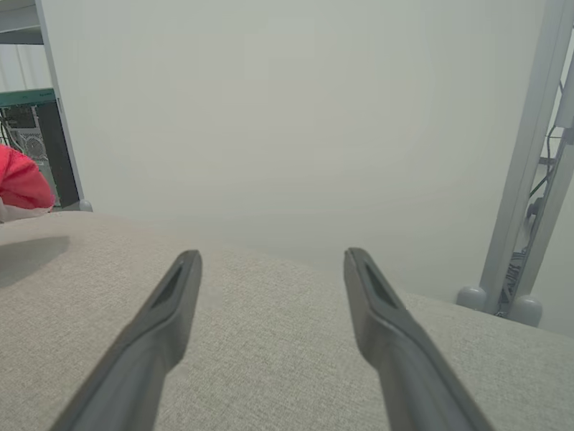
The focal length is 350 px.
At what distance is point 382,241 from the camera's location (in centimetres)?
61.4

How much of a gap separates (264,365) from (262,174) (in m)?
0.476

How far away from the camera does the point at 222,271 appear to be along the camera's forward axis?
35.4 centimetres

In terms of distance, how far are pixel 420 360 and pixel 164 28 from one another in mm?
748

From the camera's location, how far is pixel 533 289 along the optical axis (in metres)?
0.546

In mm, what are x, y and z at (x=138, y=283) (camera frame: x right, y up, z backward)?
(-135, -62, -320)

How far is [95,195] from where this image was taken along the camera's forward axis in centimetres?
93.8

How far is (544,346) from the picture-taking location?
0.272m

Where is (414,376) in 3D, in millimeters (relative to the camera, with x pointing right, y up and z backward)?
(24, -30, -70)

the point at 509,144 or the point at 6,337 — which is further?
the point at 509,144

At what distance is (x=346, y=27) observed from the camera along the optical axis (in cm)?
51.9

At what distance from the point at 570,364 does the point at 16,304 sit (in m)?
0.423

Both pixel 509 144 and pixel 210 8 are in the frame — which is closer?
pixel 509 144

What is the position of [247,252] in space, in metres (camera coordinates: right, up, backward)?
(-0.046, -0.042, -0.410)

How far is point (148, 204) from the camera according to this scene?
2.788 feet

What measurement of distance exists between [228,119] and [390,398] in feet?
2.108

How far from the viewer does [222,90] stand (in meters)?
0.649

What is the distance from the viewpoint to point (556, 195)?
1.596 feet

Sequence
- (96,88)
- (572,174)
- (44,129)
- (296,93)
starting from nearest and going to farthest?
(572,174) → (296,93) → (96,88) → (44,129)

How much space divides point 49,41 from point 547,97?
1.009 metres

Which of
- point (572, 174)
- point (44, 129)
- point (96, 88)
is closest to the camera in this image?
point (572, 174)

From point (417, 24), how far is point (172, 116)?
485mm

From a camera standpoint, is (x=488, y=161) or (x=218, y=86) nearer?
(x=488, y=161)
